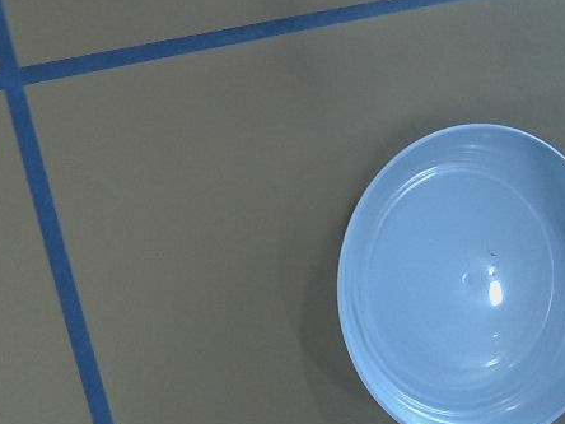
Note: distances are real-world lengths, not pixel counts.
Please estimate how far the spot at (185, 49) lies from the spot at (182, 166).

roughly 7cm

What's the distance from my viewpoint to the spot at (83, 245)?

roughly 34cm

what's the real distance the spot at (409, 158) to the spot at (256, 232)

roughly 11cm

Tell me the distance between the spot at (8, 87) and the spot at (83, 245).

roughly 10cm

